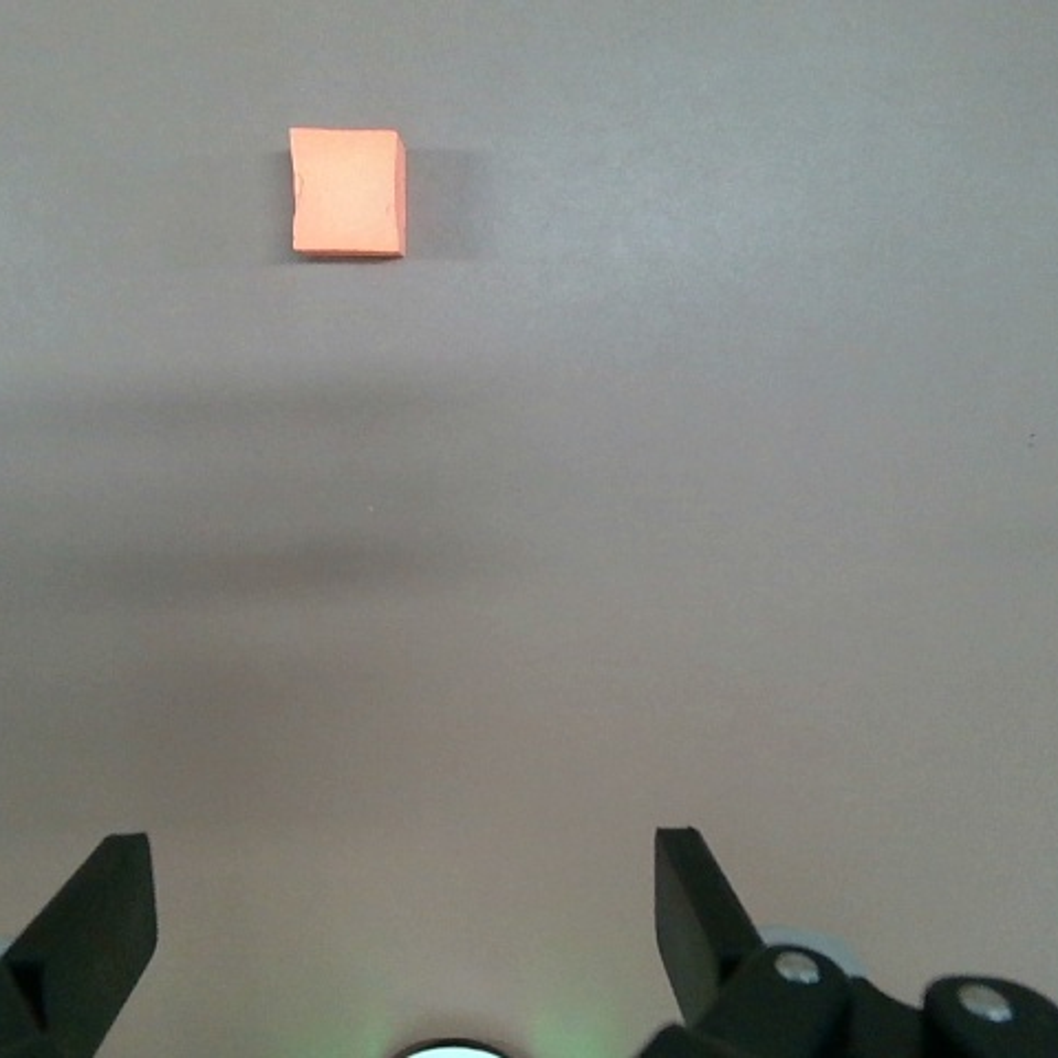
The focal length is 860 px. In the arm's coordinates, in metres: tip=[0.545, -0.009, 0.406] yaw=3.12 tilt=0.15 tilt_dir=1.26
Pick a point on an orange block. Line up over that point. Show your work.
Orange block: pixel (351, 170)
Going straight down, the gripper lands at: (466, 460)
Offset right in the image ≈ -0.061 m
Offset up in the image ≈ 0.171 m
Image right, in the arm's axes = (cos(yaw), sin(yaw)) = (cos(3.12), sin(3.12)) = (-1.000, 0.022)
Image up, in the arm's axes = (-sin(yaw), cos(yaw)) = (-0.022, -1.000)
Move = offset right × image right + offset up × image up = -0.061 × (-1.000, 0.022) + 0.171 × (-0.022, -1.000) = (0.057, -0.172) m
Goal = tip + move = (0.545, -0.009) + (0.057, -0.172) = (0.602, -0.181) m
Distance to move = √(0.057² + (-0.172)²) = 0.181 m
Already lined up (within 0.02 m)? 0.181 ≥ 0.02, so no
